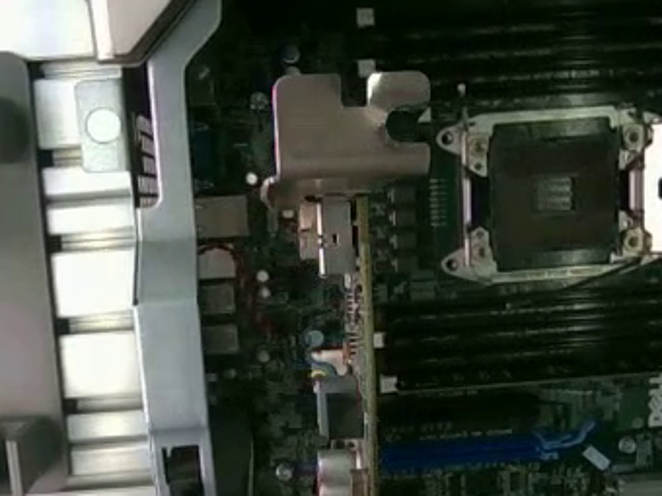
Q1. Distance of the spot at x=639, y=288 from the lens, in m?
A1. Roughly 0.358 meters.

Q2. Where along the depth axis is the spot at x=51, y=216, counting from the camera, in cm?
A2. Somewhere near 35.7 centimeters.

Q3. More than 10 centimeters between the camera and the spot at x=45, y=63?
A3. yes

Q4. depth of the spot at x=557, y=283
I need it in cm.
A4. The spot at x=557, y=283 sits about 35.6 centimeters away.

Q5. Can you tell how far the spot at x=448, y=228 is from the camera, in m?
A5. I'd estimate 0.351 meters.

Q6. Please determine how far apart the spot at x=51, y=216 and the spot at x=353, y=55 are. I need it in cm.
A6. roughly 15.7 centimeters

